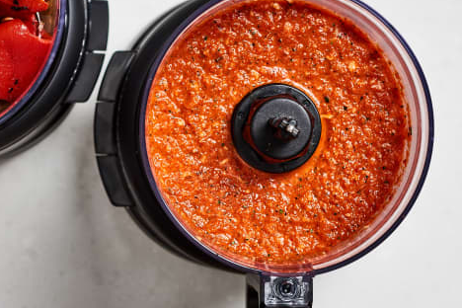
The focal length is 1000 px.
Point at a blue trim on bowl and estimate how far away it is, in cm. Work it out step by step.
Location: (171, 42)
Edge pixels: (141, 116), (431, 131)
Span in the image = √((431 - 141)² + (131 - 116)²) = 290 px
Physical span ≈ 15.4 cm
Depth = focal length · physical span / span in the image = 1000 · 15.4 / 290 = 53.1 cm
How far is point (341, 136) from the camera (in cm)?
57.0
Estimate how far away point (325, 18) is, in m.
0.570
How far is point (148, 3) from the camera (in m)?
0.671
